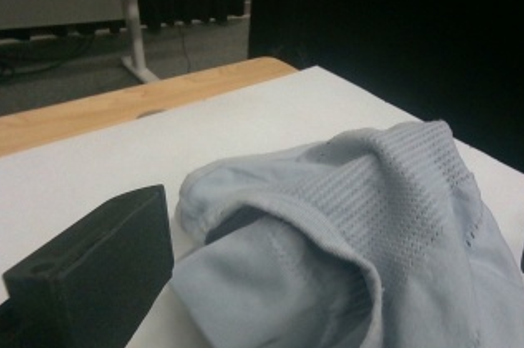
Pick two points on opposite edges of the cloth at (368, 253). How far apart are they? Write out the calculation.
True size ≈ 16.5 cm
Edge pixels: (186, 253), (511, 253)
Size in the image = 511 − 186 = 325 px
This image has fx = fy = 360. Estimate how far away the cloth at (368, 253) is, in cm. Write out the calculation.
Distance = focal length × true size ÷ size in the image = 360 × 16.5 ÷ 325 = 18.3 cm
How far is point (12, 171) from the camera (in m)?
0.277
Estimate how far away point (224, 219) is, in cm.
19.7
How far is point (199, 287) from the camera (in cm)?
17.7
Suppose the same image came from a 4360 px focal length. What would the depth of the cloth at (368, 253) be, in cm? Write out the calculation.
Distance = focal length × true size ÷ size in the image = 4360 × 16.5 ÷ 325 = 221.4 cm
